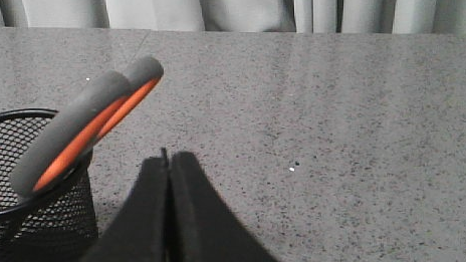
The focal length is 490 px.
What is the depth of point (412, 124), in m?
0.420
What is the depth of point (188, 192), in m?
0.092
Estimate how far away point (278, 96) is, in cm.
47.7
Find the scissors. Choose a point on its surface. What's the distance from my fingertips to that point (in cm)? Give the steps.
Where the fingertips would meet: pixel (173, 192), depth ≈ 11.7 cm
Scissors: pixel (71, 135), depth ≈ 19.1 cm
Ahead = object depth - fingertip depth = 19.1 - 11.7 = 7.4 cm
Right of the fingertips ≈ -3.9 cm
Down from the fingertips ≈ -0.2 cm
Straight-line distance = sqrt(ahead^2 + right^2 + down^2) = sqrt(7.4^2 + (-3.9)^2 + (-0.2)^2) = 8.4 cm
